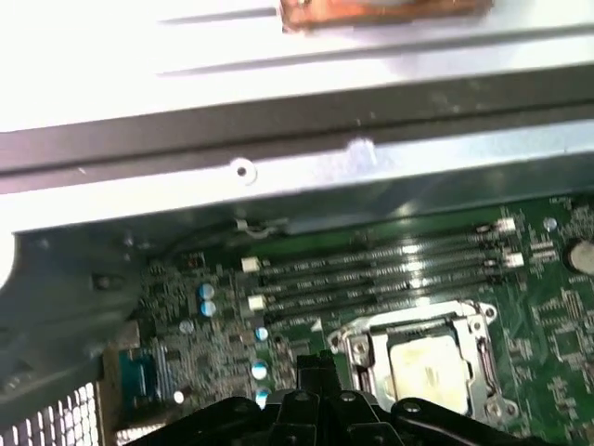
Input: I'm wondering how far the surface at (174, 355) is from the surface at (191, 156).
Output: Around 165 mm, point to point.
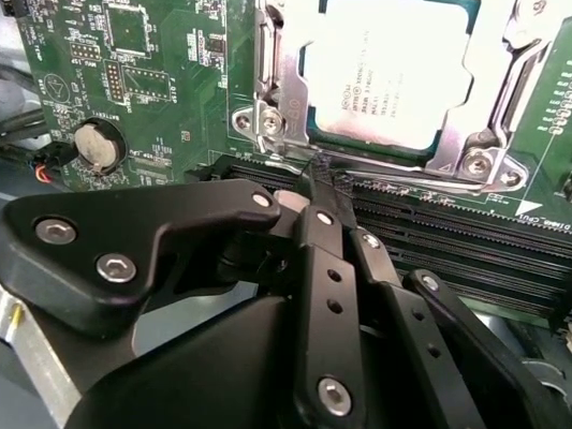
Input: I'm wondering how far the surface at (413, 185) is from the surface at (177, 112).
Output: Around 93 mm, point to point.
